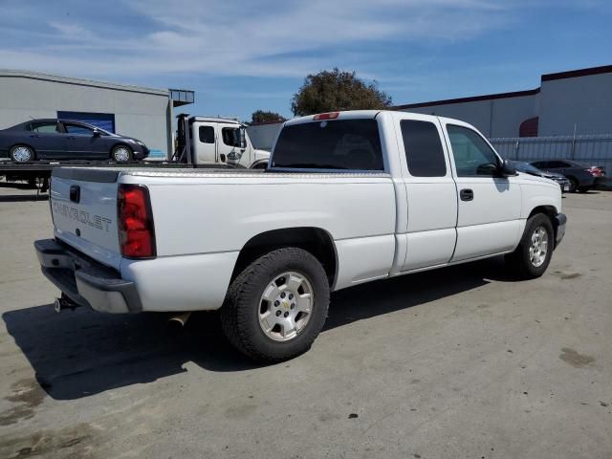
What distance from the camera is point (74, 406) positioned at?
314 cm

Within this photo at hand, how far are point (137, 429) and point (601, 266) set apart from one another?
6590 millimetres

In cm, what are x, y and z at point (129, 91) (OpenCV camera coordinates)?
(-1173, -919, 3353)

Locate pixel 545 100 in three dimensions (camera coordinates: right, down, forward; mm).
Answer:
(15479, -8311, 32594)

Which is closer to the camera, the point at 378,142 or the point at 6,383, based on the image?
the point at 6,383

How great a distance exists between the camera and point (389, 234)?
425cm

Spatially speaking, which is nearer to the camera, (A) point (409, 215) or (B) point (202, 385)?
(B) point (202, 385)

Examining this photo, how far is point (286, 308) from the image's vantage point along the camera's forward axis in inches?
147

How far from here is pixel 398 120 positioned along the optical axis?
4.54m

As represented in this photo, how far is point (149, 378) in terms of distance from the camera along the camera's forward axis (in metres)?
3.54

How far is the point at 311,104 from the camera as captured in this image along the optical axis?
41656 millimetres

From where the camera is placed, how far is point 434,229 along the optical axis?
4617 mm

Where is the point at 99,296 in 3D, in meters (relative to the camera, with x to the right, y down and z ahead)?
(-1.23, 0.40, 3.00)

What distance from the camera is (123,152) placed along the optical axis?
16.5 meters

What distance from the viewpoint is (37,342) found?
4156 mm

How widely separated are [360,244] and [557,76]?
3320cm

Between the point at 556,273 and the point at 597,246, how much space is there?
107 inches

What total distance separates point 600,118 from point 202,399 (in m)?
33.5

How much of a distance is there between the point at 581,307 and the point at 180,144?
14.0 meters

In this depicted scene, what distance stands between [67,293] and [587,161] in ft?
95.6

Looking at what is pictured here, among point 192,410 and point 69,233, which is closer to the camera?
point 192,410
